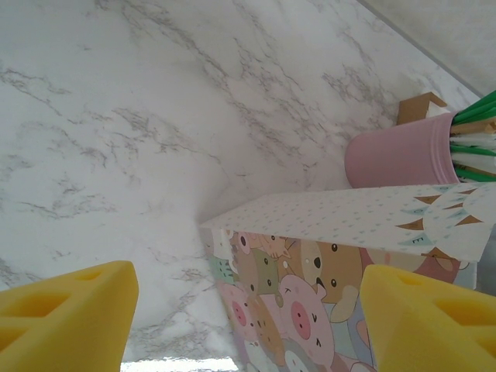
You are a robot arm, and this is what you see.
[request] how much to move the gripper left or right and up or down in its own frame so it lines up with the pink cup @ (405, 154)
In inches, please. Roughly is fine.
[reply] Go 8 in right and 3 in down.
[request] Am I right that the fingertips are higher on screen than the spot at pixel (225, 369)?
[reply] Yes.
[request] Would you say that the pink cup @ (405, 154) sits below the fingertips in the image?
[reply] No.
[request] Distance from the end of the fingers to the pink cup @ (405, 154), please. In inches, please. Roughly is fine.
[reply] Close to 15 in.
